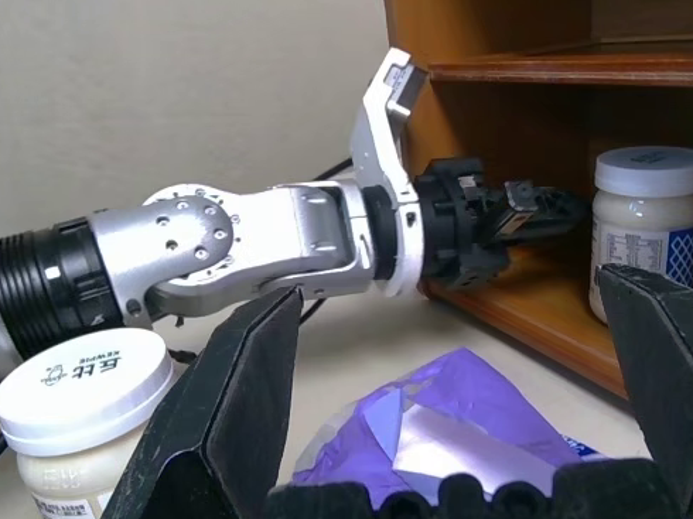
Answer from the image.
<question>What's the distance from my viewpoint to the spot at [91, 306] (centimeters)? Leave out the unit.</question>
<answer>23.3</answer>
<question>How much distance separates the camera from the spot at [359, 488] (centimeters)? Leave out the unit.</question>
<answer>6.2</answer>
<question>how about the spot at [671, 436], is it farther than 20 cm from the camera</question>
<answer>no</answer>
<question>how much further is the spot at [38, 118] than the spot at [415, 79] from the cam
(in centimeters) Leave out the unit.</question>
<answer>65.1</answer>
